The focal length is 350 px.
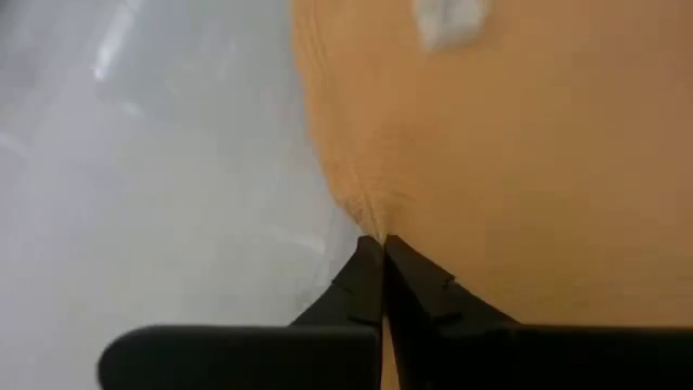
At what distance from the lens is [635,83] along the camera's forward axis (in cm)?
13.8

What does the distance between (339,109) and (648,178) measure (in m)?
0.12

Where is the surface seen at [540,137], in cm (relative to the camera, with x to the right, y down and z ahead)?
(7.7, -2.5, 13.9)

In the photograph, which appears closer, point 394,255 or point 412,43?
point 394,255

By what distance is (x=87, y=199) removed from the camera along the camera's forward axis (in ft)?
0.56

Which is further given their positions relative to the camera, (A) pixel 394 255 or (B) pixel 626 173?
(B) pixel 626 173

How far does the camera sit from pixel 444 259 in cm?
13.5

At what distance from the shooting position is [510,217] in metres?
0.14

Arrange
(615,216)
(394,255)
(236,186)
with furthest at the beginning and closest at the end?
(236,186) → (615,216) → (394,255)

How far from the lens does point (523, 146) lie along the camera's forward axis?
0.459 ft

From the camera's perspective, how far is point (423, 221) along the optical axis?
0.14m

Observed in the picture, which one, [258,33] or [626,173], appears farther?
[258,33]

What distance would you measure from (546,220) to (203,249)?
0.470 ft

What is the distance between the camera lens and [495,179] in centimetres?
13.9

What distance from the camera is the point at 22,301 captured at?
0.539 ft

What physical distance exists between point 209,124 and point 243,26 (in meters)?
0.06

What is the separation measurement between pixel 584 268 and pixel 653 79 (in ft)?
0.26

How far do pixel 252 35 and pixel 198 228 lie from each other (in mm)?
100

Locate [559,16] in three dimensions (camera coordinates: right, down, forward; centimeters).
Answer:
(8.9, -7.7, 14.6)

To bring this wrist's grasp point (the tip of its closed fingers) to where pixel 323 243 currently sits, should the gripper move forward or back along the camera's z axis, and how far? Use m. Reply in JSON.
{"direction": "forward", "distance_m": 0.039}

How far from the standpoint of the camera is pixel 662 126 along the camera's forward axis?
0.439 feet

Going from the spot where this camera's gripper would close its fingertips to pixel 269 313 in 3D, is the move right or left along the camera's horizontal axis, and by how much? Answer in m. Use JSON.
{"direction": "left", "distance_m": 0.043}

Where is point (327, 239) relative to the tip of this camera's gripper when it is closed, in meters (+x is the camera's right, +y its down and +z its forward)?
(-0.019, -0.002, 0.039)

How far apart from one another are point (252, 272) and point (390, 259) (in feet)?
0.27

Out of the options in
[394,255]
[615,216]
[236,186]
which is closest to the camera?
[394,255]

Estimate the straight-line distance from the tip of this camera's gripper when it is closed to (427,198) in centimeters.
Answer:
4.2

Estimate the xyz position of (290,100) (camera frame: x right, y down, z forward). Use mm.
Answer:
(-28, -47, 165)
